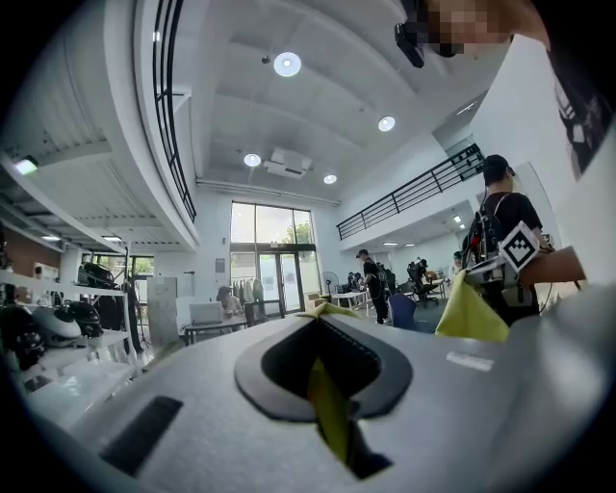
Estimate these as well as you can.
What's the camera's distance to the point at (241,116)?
3060 millimeters

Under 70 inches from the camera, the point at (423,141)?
nope

